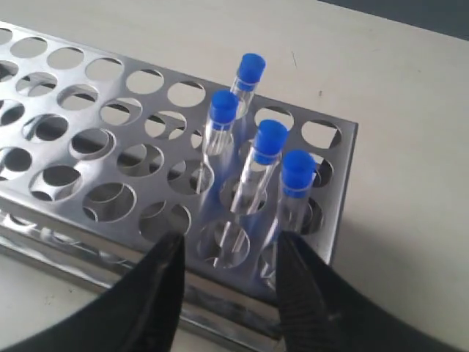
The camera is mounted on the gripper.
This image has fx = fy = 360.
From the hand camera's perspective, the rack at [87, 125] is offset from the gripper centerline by 2.6 cm up.
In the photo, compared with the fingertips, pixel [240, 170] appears higher.
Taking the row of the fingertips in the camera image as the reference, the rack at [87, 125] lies above it.
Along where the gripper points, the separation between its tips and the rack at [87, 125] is 7.2 cm.
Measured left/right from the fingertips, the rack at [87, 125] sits 7.0 cm to the left.
